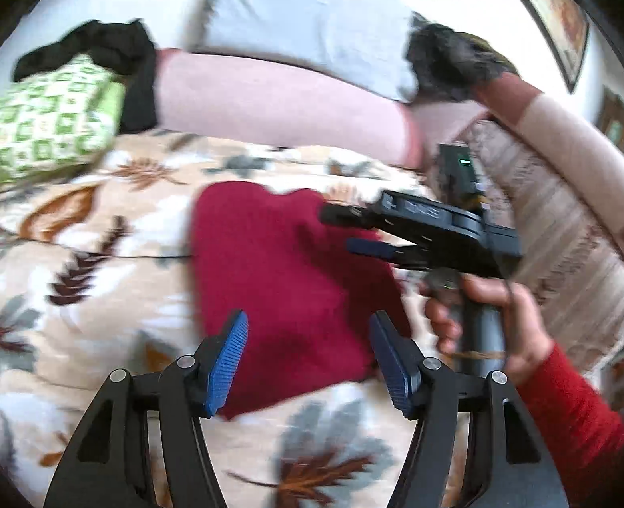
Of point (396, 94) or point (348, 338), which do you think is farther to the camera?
point (396, 94)

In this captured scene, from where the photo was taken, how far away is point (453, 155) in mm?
182

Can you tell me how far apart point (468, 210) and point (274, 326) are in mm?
190

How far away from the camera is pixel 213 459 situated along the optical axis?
0.449 ft

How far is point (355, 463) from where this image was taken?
168 millimetres

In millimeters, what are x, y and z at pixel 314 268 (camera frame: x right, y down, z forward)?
(3, 15, 258)

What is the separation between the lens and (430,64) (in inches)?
22.49

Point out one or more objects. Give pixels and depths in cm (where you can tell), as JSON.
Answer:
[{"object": "dark red garment", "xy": [287, 275], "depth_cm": 24.4}, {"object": "green-and-white patterned cloth", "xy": [47, 119]}, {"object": "pink cushion", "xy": [271, 99], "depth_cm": 43.1}, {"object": "black garment", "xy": [111, 47]}, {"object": "leaf-patterned blanket", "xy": [91, 267]}]

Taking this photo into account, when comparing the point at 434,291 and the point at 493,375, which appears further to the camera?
the point at 434,291

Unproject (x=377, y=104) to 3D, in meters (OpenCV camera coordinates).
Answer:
(0.173, -0.393, 0.550)

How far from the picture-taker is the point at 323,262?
0.264m

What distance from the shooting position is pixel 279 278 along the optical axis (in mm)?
240

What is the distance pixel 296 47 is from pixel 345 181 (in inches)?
14.67

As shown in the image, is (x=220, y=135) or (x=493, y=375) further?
(x=220, y=135)

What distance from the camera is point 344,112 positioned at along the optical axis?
504 mm

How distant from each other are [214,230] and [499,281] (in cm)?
27.3

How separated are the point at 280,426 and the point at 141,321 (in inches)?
6.61

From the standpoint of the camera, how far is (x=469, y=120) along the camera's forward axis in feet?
1.868
